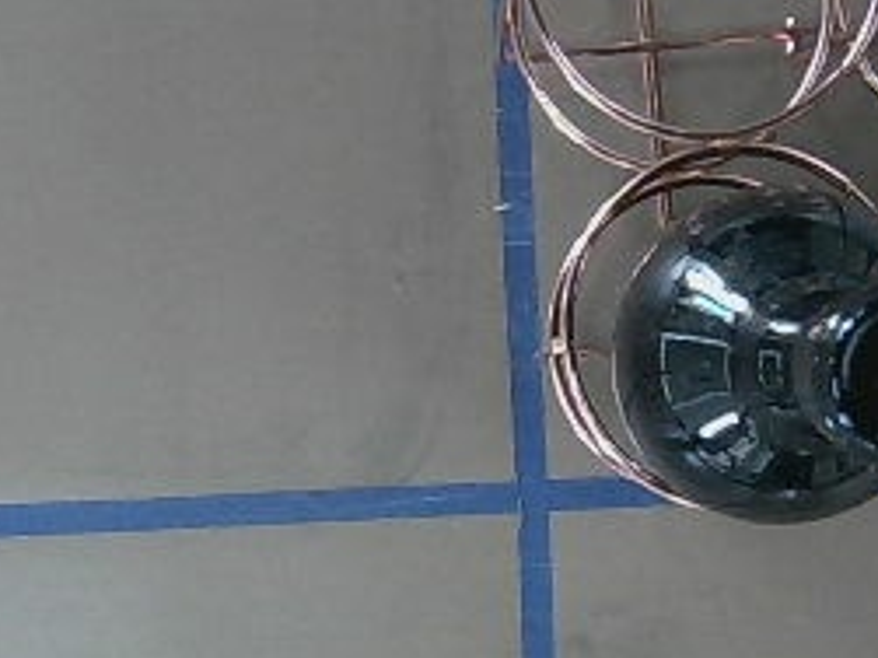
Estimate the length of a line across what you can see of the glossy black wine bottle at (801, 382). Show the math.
Actual span ≈ 6.9 cm
Endpoints: (713, 205), (860, 499)
Span in pixels = √((860 − 713)² + (499 − 205)²) = 329 px
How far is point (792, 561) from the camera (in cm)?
50.7
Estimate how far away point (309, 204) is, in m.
0.484
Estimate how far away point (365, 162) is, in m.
0.484
